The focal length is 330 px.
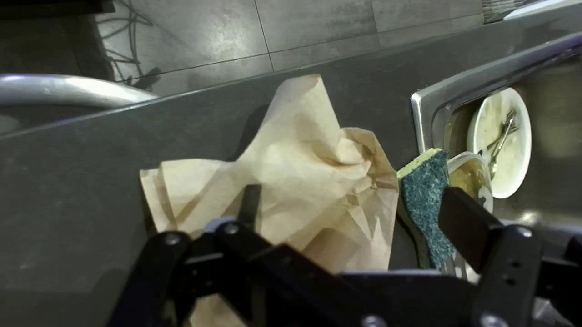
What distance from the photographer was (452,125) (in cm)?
56.5

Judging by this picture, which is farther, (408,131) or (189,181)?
(408,131)

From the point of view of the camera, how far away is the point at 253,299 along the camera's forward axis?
9.9 centimetres

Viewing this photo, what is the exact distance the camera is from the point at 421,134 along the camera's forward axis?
342 mm

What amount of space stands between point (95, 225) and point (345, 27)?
4.480 ft

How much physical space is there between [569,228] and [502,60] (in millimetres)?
534

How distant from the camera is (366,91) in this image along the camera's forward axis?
305 mm

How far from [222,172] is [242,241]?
90 mm

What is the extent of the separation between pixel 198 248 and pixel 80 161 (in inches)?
4.64

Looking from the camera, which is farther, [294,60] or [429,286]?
[294,60]

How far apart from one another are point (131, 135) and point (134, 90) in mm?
88

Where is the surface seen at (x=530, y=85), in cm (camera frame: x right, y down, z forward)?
(48.1, -15.7, 67.2)

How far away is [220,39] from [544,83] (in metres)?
0.875

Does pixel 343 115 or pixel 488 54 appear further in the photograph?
pixel 488 54

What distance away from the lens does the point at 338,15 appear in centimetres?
135.1

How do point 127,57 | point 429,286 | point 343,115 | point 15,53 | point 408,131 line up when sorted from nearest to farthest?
point 429,286 < point 343,115 < point 408,131 < point 15,53 < point 127,57

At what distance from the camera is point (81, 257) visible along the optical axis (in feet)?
0.616

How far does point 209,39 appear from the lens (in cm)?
105.7

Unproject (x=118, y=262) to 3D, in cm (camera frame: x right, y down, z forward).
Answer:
(-10.2, 5.9, 19.8)

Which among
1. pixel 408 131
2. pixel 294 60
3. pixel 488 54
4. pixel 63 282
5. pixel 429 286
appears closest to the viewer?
pixel 429 286

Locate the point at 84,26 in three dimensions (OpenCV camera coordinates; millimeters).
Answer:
(-539, -358, 872)

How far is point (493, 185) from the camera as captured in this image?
0.622 metres

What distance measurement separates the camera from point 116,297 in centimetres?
19.8
